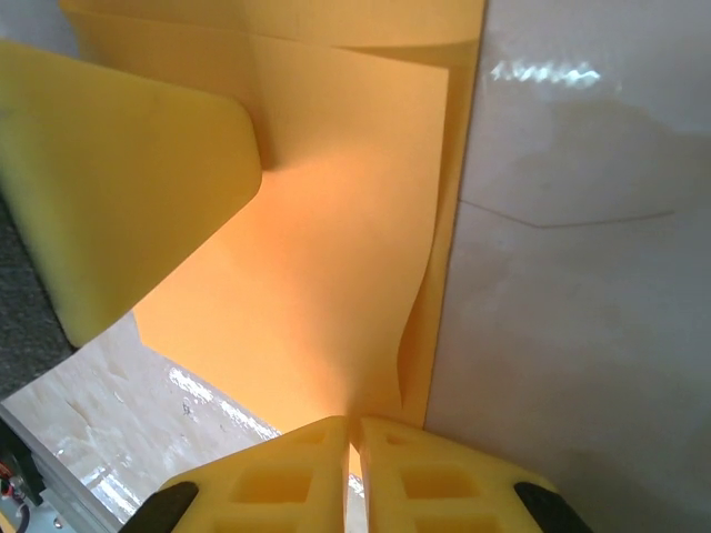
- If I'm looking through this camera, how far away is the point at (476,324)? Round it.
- 7 cm.
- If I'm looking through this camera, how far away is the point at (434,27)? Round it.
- 5 cm.
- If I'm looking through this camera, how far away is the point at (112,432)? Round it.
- 20 cm.
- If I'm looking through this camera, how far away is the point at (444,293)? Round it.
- 7 cm.
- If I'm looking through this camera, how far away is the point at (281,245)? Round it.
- 9 cm.
